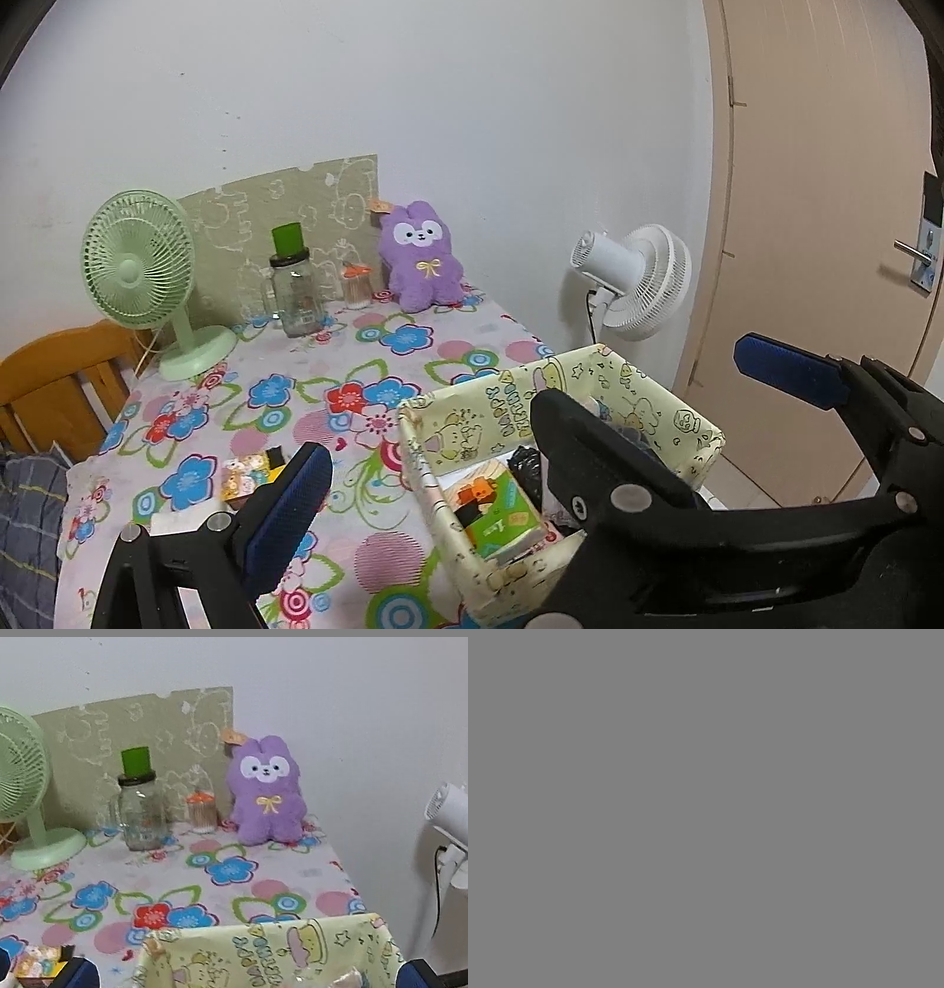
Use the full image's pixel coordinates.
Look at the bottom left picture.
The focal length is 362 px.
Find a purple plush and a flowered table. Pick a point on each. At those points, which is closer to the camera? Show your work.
Purple plush: pixel (265, 791), depth ≈ 63.3 cm
Flowered table: pixel (250, 891), depth ≈ 51.2 cm
Depths: 51.2 < 63.3
Closer to the camera: flowered table
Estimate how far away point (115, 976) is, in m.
0.367
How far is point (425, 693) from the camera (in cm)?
67.0
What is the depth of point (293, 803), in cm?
64.2
